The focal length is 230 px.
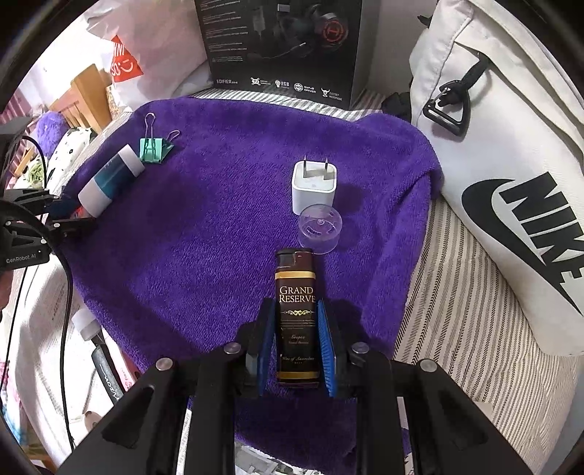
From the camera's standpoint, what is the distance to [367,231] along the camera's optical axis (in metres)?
0.147

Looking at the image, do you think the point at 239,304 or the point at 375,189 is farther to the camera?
the point at 375,189

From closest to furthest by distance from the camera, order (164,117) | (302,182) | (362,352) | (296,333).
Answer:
(362,352) → (296,333) → (302,182) → (164,117)

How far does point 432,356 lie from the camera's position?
115mm

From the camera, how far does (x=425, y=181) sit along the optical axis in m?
0.125

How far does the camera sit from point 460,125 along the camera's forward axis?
102 mm

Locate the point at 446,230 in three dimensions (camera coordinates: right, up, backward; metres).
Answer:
(0.122, 0.015, -0.154)

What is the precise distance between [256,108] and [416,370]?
216 mm

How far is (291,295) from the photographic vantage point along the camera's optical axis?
122 mm

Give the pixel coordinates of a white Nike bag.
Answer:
(511,175)

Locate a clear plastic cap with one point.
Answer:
(320,228)

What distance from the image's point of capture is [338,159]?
16.9 centimetres

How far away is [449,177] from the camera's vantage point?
0.133 m

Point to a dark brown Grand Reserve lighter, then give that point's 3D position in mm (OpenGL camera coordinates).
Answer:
[296,314], at (0, -35, -117)

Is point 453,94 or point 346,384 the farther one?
point 453,94

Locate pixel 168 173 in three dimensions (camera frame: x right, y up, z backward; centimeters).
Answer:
(-12.3, 7.3, -18.1)

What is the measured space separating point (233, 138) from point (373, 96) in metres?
0.206

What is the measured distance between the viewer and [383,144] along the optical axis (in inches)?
5.82

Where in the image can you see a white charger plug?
[314, 185]

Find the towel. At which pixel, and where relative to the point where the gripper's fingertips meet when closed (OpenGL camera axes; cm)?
[204,234], offset (-6.7, 4.7, -2.2)

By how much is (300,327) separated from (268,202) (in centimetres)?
9.2

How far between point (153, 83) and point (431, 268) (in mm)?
405

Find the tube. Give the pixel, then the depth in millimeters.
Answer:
[111, 181], 153 millimeters
